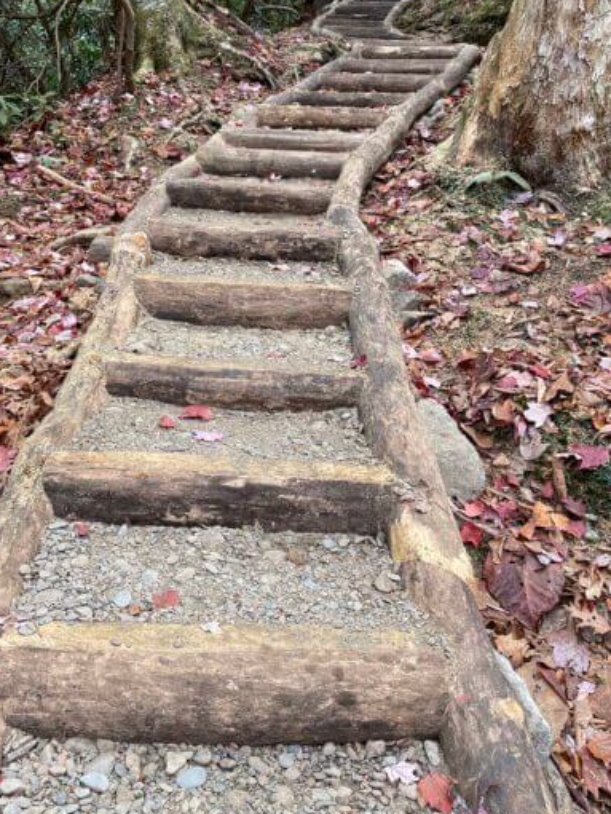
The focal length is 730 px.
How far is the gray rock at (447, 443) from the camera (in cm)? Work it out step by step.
Edge pixels: (430, 398), (466, 501)
True span ~ 40.0 cm
Apparent span = sqrt((466 - 430)**2 + (501 - 398)**2) = 109 px
Depth = focal length * true span / apparent span = 730 * 40.0 / 109 = 267.9 cm
